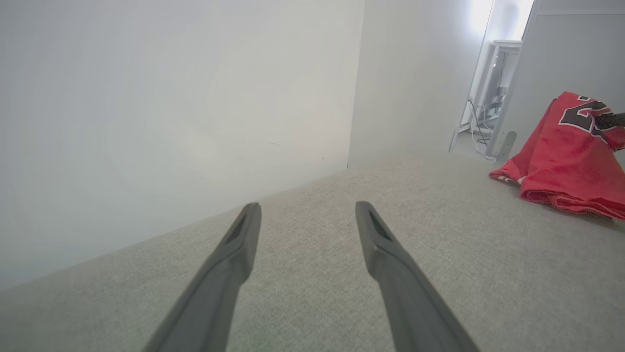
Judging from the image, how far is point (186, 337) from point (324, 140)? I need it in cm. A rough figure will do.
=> About 57 cm.
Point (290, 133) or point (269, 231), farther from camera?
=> Point (290, 133).
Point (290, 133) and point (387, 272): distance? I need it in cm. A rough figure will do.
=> About 47 cm.
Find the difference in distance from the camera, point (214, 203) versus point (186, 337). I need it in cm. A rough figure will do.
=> About 41 cm.
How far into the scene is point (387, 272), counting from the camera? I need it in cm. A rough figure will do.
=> About 7 cm.
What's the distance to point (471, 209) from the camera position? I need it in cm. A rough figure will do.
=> About 29 cm.
